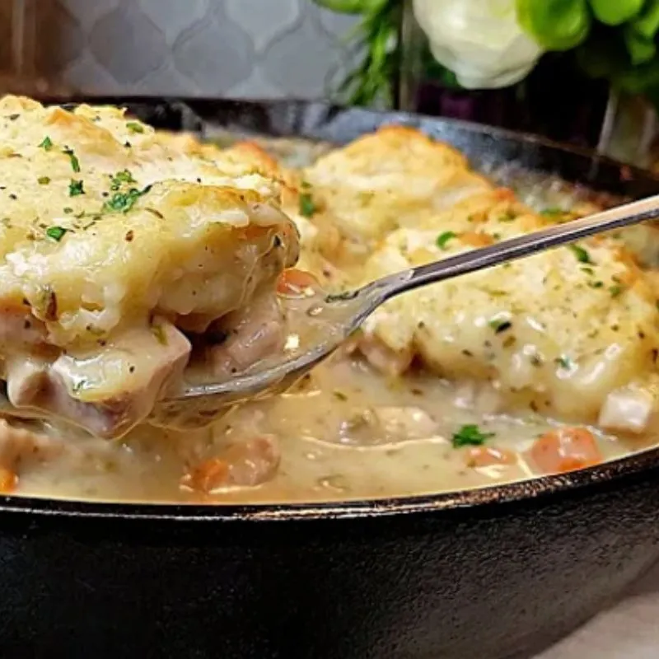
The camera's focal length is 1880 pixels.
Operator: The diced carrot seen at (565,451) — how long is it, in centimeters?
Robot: 1.5
